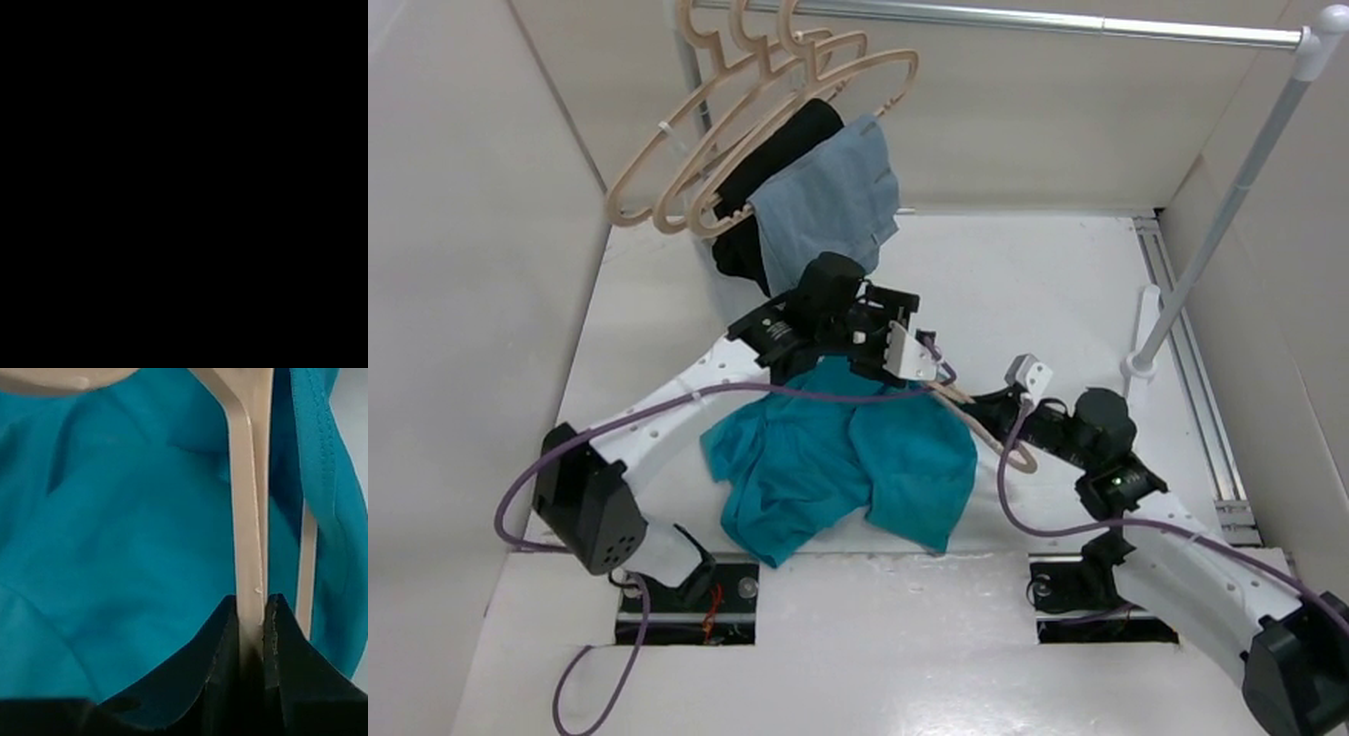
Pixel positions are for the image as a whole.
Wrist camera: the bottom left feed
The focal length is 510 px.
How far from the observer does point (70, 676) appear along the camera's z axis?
0.27 meters

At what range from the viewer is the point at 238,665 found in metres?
0.10

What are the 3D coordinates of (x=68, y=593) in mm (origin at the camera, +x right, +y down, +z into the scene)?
(-61, 22, 294)

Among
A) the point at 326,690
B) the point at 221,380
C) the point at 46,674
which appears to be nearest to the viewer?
the point at 326,690

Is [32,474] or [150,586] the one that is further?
[32,474]

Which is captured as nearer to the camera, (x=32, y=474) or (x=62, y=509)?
(x=62, y=509)

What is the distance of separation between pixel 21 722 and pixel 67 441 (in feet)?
1.08

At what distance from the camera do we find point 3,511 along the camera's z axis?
325mm

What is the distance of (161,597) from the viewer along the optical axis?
291 millimetres

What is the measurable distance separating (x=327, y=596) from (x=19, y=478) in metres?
0.21

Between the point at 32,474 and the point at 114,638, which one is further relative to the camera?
the point at 32,474

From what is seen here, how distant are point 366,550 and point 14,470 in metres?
0.23

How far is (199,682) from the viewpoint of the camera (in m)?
0.09

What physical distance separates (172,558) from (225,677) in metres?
0.21

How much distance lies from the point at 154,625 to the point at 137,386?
164 mm

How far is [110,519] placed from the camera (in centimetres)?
30.5

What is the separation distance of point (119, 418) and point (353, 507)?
0.19m

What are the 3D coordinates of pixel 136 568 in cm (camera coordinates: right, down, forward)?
(-2.6, 0.9, 29.8)

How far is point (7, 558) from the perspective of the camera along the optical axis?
301mm

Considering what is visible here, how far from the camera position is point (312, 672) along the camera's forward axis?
0.282 feet

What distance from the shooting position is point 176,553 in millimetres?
300

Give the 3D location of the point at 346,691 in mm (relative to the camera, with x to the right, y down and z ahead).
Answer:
(25, 22, 76)

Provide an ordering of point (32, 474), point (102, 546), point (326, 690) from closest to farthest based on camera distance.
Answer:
1. point (326, 690)
2. point (102, 546)
3. point (32, 474)
